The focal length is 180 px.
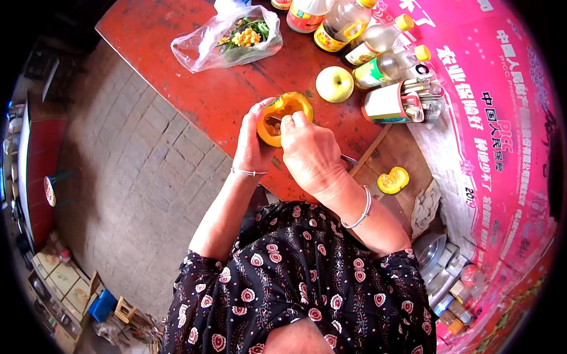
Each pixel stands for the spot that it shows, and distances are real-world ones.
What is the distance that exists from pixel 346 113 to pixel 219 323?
1.662 ft

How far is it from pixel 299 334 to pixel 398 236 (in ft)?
0.681

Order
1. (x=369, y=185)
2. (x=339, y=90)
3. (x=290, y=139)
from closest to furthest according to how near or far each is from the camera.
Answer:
(x=290, y=139), (x=339, y=90), (x=369, y=185)

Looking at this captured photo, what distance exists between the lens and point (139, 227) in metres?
1.131

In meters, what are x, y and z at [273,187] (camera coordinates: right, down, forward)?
(-0.025, 0.026, 0.452)

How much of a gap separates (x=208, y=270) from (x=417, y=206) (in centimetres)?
70.9

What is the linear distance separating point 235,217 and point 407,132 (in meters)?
0.583

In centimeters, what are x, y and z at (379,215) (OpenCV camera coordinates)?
(14.1, 5.7, 24.0)

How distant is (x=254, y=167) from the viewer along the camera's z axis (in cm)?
27.5

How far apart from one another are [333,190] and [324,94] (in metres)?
0.269

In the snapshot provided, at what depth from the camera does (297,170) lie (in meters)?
0.223

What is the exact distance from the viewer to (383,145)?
495 millimetres

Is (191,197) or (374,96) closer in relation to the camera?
(374,96)

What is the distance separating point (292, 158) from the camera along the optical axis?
0.220 metres

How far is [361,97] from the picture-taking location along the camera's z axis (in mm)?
444

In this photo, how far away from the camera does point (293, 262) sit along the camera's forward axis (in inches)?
9.16

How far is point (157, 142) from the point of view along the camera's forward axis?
106.0cm

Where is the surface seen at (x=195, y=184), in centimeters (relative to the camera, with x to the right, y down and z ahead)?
(-61.5, 5.5, 118.2)

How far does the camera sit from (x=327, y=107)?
43.3cm

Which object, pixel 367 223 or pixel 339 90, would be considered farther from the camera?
pixel 339 90

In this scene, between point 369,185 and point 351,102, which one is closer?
point 351,102

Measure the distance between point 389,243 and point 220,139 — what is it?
400 millimetres

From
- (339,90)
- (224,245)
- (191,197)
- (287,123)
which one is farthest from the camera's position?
(191,197)
